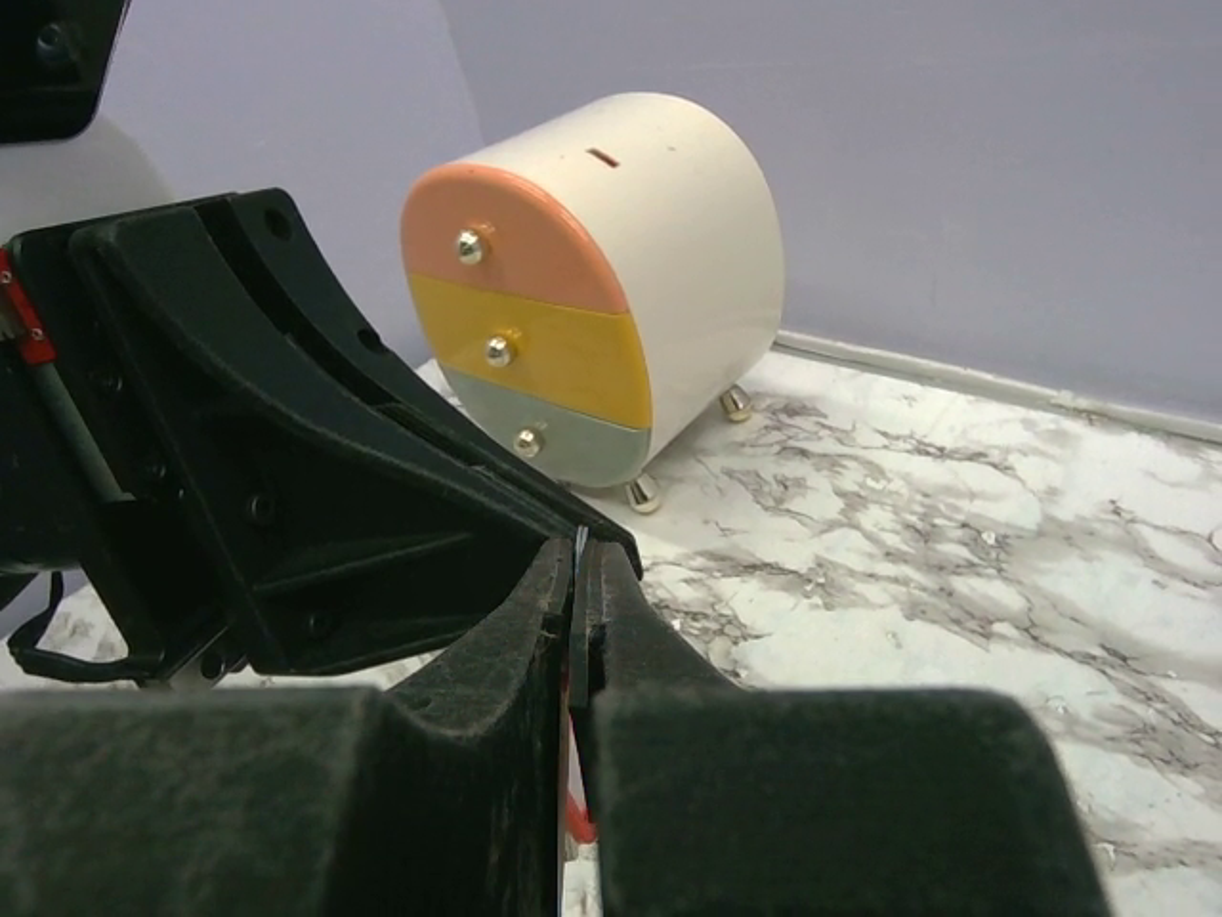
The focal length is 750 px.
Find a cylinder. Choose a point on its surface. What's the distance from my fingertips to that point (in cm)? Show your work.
Where the fingertips would meet: pixel (580, 554), depth ≈ 14.9 cm
Cylinder: pixel (596, 262), depth ≈ 42.1 cm
Forward = object depth - fingertip depth = 42.1 - 14.9 = 27.2 cm
Right of the fingertips ≈ -0.3 cm
Down from the fingertips ≈ -13.0 cm
Total distance = sqrt(forward^2 + right^2 + down^2) = sqrt(27.2^2 + (-0.3)^2 + (-13.0)^2) = 30.1 cm
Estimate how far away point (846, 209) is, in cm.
61.8
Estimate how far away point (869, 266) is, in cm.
63.5
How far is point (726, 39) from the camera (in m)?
0.601
